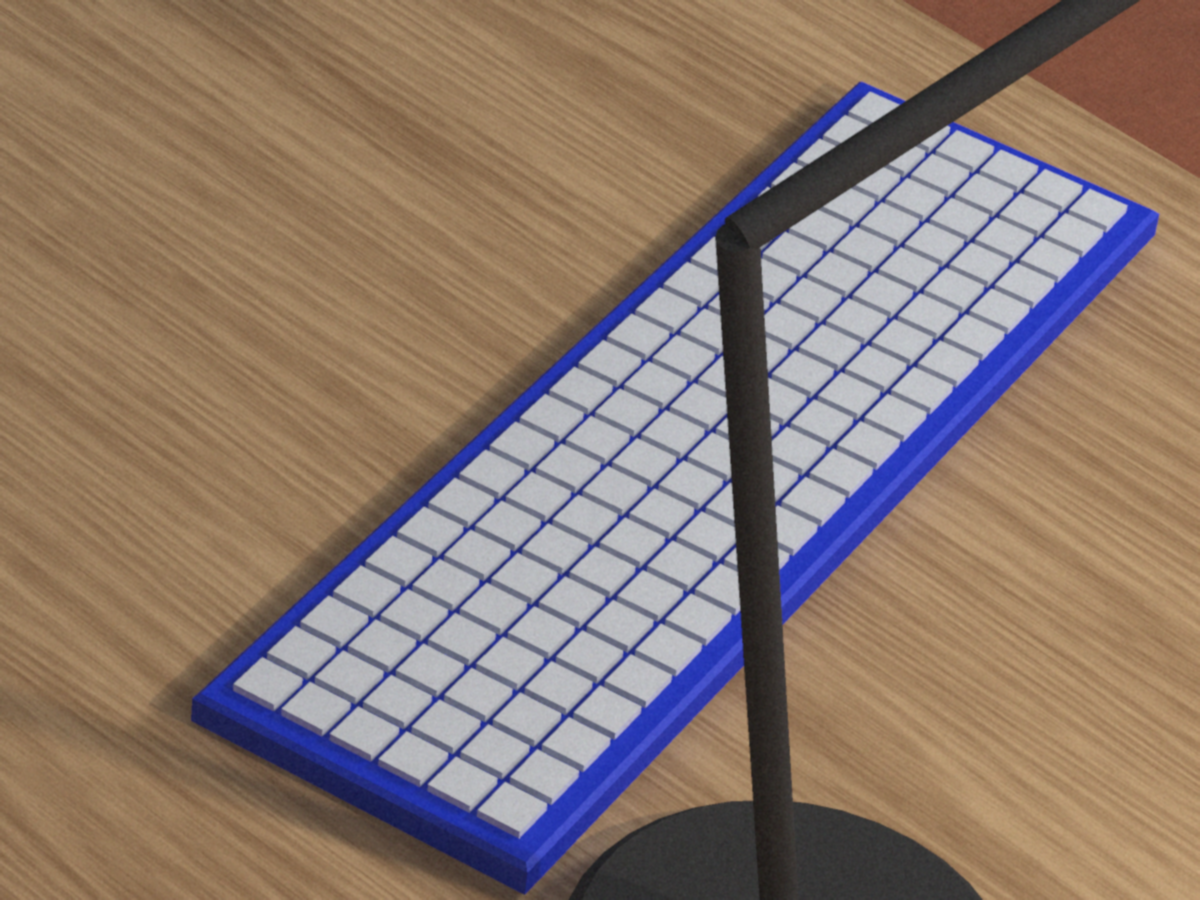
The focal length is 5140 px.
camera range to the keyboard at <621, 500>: 5.8 feet.
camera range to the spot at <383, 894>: 5.3 feet.
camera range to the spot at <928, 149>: 6.3 feet.
